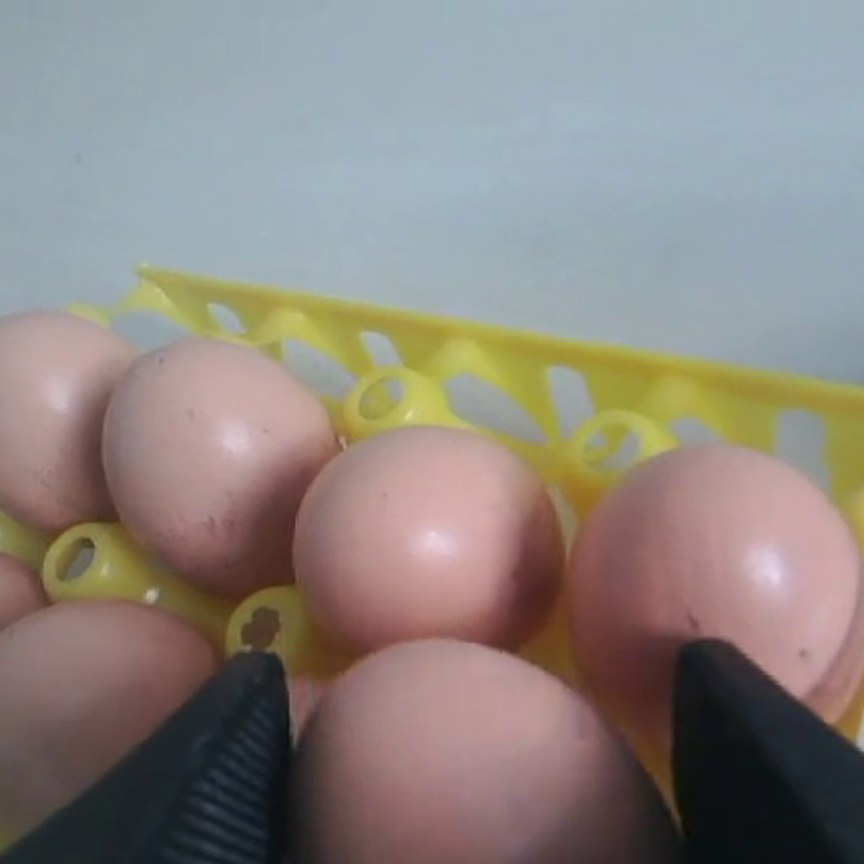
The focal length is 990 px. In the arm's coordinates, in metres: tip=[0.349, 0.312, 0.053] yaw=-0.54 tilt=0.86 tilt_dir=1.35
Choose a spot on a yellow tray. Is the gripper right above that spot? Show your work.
Yellow tray: pixel (579, 392)
Going straight down, the gripper lands at: (479, 719)
Error right in the image ≈ 0.001 m
Error up in the image ≈ 0.079 m
Image right, in the arm's axes = (cos(yaw), sin(yaw)) = (cos(-0.54), sin(-0.54)) = (0.858, -0.514)
Image up, in the arm's axes = (-sin(yaw), cos(yaw)) = (0.514, 0.858)
Move = error right × image right + error up × image up = 0.001 × (0.858, -0.514) + 0.079 × (0.514, 0.858) = (0.041, 0.067) m
New position = tip + move = (0.349, 0.312) + (0.041, 0.067) = (0.390, 0.379) m
Distance to move = √(0.041² + 0.067²) = 0.079 m
Lined up (within 0.02 m)? 0.079 ≥ 0.02, so no
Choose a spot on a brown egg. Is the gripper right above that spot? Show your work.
Brown egg: pixel (35, 376)
Going straight down, the gripper lands at: (479, 719)
Error right in the image ≈ -0.096 m
Error up in the image ≈ 0.073 m
Image right, in the arm's axes = (cos(yaw), sin(yaw)) = (cos(-0.54), sin(-0.54)) = (0.858, -0.514)
Image up, in the arm's axes = (-sin(yaw), cos(yaw)) = (0.514, 0.858)
Move = error right × image right + error up × image up = -0.096 × (0.858, -0.514) + 0.073 × (0.514, 0.858) = (-0.045, 0.112) m
New position = tip + move = (0.349, 0.312) + (-0.045, 0.112) = (0.304, 0.424) m
Distance to move = √((-0.045)² + 0.112²) = 0.121 m
Lined up (within 0.02 m)? 0.121 ≥ 0.02, so no
